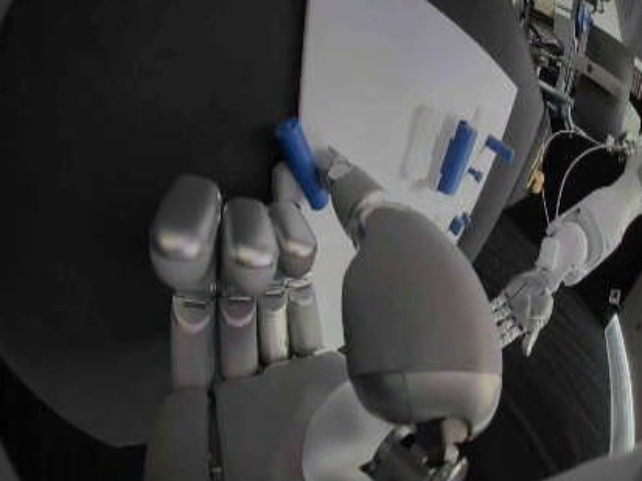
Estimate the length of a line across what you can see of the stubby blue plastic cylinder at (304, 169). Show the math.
True size ≈ 5.4 cm
Endpoints: (284, 122), (320, 208)
Apparent size = √((320 - 284)² + (208 - 122)²) = 93 px
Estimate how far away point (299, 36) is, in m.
0.094
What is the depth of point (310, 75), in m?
0.103
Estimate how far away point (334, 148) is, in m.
0.133
